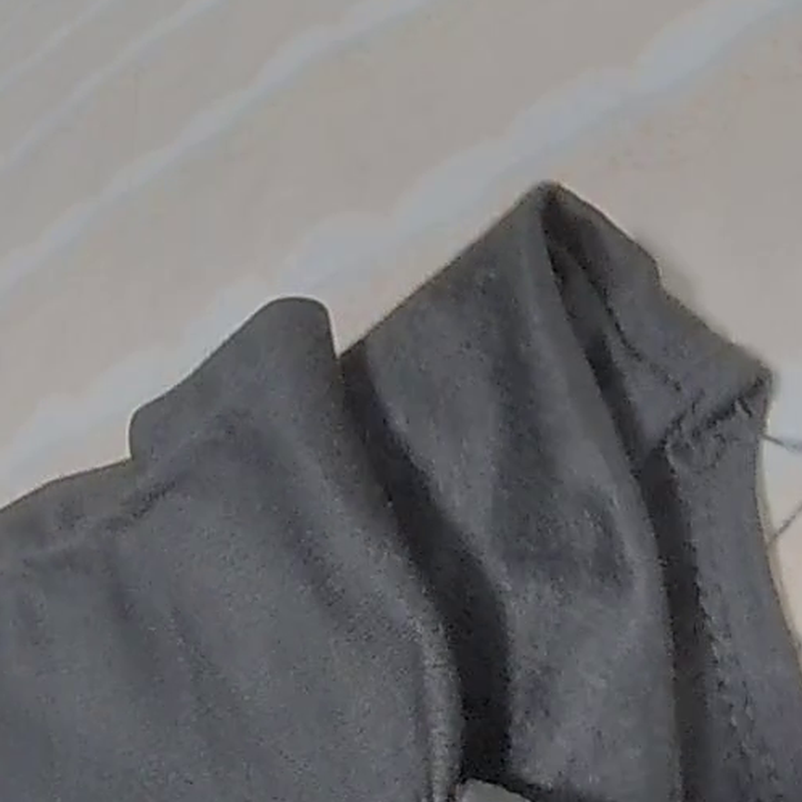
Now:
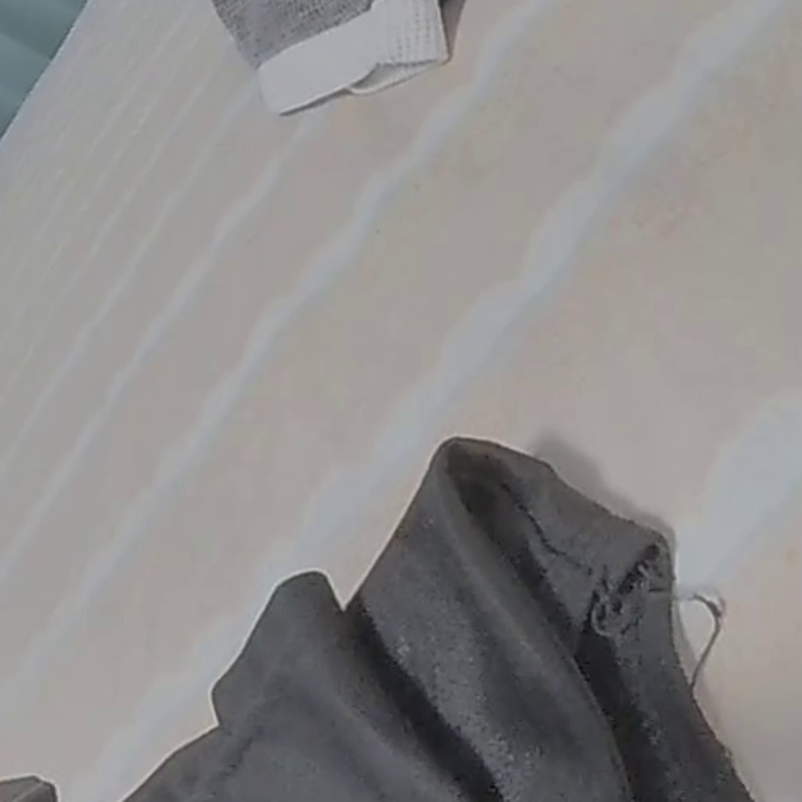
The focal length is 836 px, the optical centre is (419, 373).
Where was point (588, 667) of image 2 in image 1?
[650, 495]
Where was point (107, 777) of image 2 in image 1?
out of view
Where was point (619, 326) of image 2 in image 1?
[753, 143]
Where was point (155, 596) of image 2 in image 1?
[69, 312]
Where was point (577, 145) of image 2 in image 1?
out of view
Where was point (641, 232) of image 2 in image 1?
[800, 59]
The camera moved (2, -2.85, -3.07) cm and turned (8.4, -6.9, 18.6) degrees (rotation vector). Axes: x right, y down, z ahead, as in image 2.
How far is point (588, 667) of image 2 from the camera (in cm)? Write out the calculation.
Match in image 1: (650, 495)
Lens distortion: too large to triangulate
Depth by eye ≈ 12.8 cm
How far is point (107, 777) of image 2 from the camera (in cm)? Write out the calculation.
Match in image 1: out of view, so can't triangulate
Depth by eye ≈ 23.2 cm
